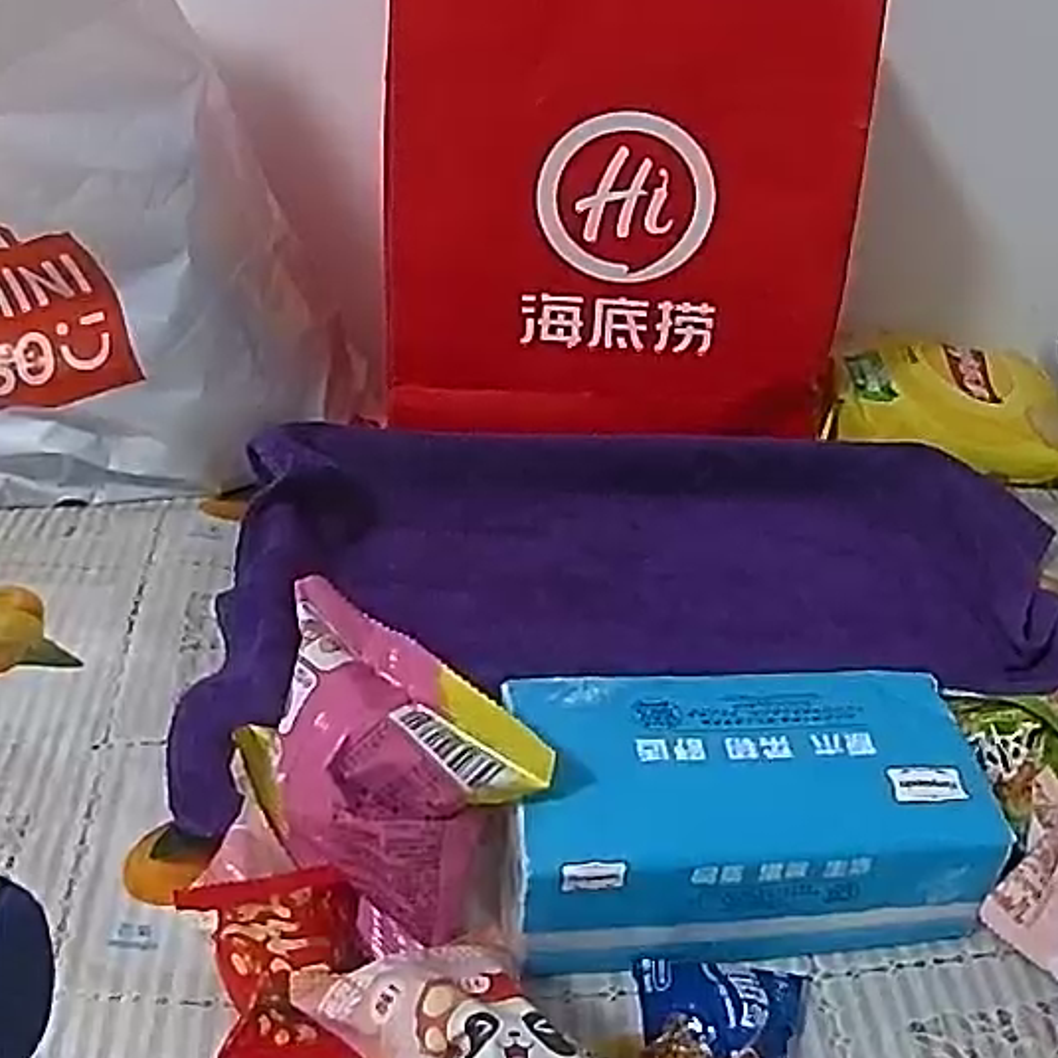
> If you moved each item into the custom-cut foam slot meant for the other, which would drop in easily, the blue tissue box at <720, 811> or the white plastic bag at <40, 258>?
The blue tissue box.
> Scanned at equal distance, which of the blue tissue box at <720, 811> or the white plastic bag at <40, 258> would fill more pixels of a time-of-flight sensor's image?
The white plastic bag.
